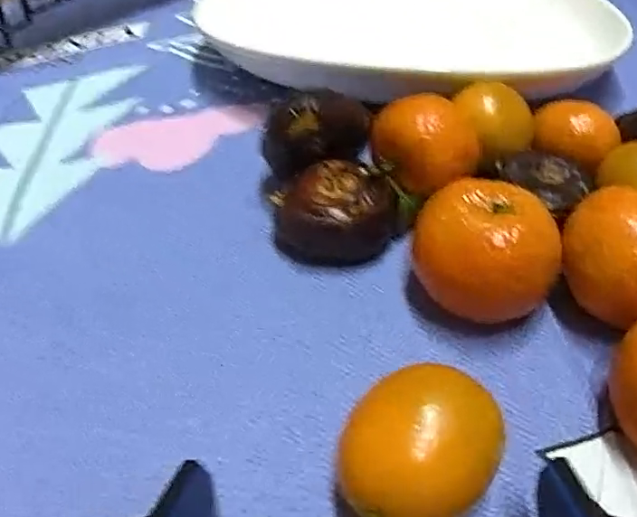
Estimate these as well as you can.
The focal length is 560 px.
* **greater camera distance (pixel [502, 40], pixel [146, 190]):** Pixel [502, 40].
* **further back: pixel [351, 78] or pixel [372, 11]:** Pixel [372, 11].
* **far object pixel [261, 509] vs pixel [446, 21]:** Pixel [446, 21].
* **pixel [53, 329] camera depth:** 17.5 cm.
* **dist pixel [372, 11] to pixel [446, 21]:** 5.1 cm.
